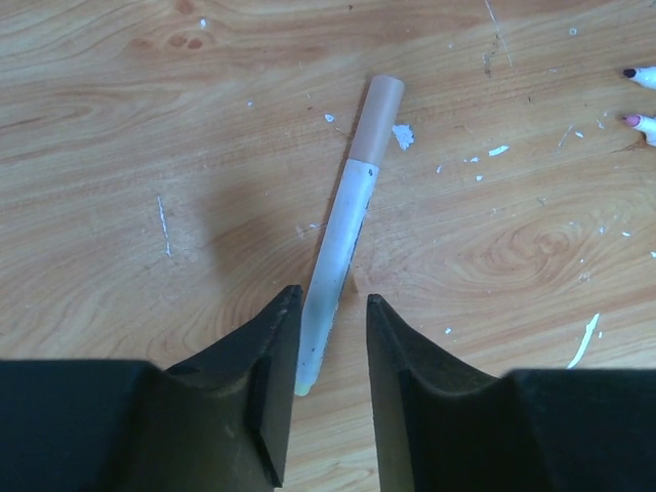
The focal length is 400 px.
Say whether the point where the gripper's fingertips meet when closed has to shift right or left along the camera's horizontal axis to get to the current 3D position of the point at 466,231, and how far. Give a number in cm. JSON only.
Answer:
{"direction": "right", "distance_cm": 5.6}

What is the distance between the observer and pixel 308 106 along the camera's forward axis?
0.14 metres

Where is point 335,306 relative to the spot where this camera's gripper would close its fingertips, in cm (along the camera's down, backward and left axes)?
(0.4, -0.9, -0.1)

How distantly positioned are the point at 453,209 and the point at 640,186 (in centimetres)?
9.2

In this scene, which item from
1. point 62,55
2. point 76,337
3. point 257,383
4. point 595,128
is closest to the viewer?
point 257,383

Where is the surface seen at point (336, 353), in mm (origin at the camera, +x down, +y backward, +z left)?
(43, -167, -1)

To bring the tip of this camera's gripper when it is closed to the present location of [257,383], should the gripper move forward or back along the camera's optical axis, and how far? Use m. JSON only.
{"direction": "back", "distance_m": 0.077}

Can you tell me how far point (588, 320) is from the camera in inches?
7.48

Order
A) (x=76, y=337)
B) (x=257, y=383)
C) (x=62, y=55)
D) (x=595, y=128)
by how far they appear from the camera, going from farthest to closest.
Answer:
(x=595, y=128)
(x=76, y=337)
(x=62, y=55)
(x=257, y=383)

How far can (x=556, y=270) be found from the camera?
180 millimetres

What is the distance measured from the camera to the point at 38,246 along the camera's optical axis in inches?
5.33

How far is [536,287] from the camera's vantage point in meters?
0.18

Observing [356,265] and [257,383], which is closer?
[257,383]

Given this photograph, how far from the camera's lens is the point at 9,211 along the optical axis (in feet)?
0.43

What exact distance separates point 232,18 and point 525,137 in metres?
0.12

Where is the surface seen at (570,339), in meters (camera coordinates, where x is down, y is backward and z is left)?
(0.043, -0.190, -0.113)

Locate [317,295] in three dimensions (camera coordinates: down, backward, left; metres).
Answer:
(0.018, -0.153, 0.007)

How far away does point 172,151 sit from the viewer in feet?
0.45

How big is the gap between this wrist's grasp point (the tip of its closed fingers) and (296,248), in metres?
0.02

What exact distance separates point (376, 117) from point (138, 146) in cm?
8.2

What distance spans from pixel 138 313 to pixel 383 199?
0.10 m

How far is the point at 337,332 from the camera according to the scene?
0.17 metres

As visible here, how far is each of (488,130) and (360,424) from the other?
13.6cm

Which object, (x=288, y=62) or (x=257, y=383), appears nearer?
(x=257, y=383)

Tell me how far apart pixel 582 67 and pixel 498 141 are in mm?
46

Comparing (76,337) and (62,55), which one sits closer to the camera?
(62,55)

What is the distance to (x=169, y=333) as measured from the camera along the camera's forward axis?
15.1 cm
